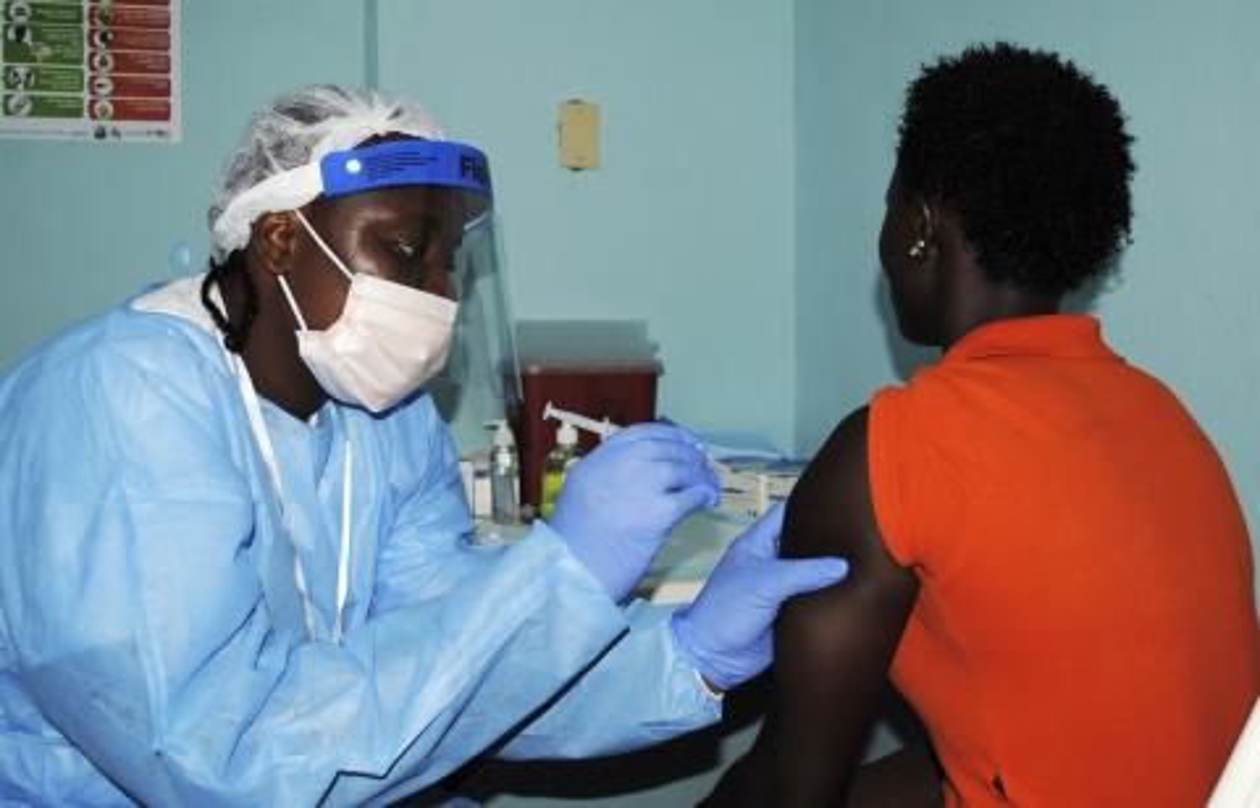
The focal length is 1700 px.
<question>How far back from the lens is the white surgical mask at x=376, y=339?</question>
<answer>About 1.37 metres</answer>
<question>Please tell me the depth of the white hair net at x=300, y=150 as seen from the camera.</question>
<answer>About 1.37 metres</answer>
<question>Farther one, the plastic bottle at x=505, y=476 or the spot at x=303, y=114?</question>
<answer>The plastic bottle at x=505, y=476</answer>
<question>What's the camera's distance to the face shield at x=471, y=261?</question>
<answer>About 1.55 metres</answer>
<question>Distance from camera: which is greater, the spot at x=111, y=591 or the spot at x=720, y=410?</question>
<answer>The spot at x=720, y=410</answer>
